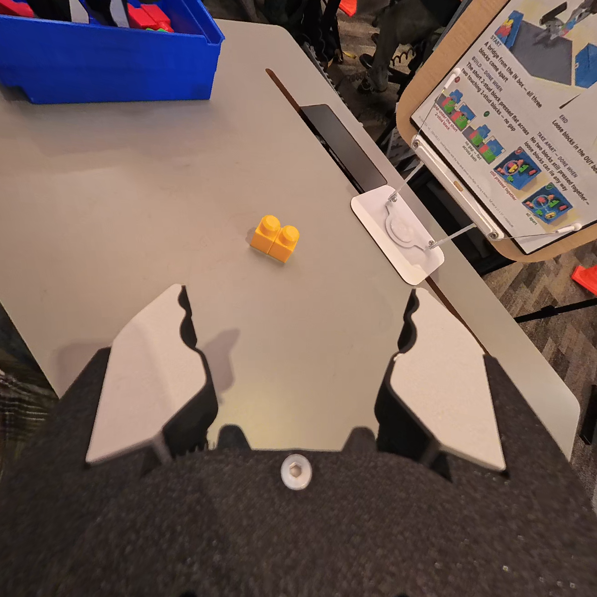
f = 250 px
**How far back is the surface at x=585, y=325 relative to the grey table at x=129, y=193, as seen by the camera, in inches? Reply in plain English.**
Roughly 77.1in farther from the camera.

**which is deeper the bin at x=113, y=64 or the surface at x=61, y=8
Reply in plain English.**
Probably the bin at x=113, y=64.

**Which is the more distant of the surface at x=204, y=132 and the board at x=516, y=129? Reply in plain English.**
That would be the surface at x=204, y=132.

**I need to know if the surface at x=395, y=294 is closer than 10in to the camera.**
No.

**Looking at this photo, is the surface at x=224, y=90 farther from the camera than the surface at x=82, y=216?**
Yes.

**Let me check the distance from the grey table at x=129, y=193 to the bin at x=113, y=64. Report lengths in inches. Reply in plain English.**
Looks like 7.0in.

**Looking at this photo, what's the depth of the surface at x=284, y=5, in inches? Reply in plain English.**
I'd say 77.0in.

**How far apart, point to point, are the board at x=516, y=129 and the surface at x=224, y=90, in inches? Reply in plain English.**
I'd say 20.1in.

